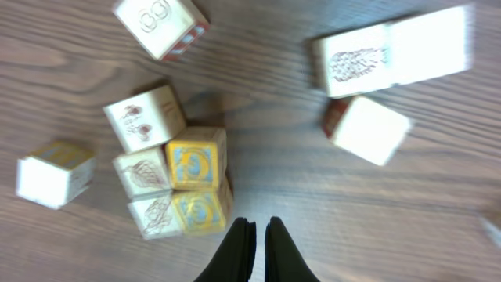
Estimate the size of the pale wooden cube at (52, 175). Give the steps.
Actual span ≈ 4.6 cm
Edge pixels: (42, 205), (65, 142)
Span in pixels = √((65 − 42)² + (205 − 142)²) = 67 px
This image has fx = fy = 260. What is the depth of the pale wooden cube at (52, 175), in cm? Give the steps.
Depth = focal length × actual span ÷ span in pixels = 260 × 4.6 ÷ 67 = 17.9 cm
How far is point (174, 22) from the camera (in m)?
0.13
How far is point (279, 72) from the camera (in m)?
0.16
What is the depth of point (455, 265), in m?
0.20
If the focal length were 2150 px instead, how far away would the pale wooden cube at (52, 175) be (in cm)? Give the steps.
Depth = focal length × actual span ÷ span in pixels = 2150 × 4.6 ÷ 67 = 147.6 cm
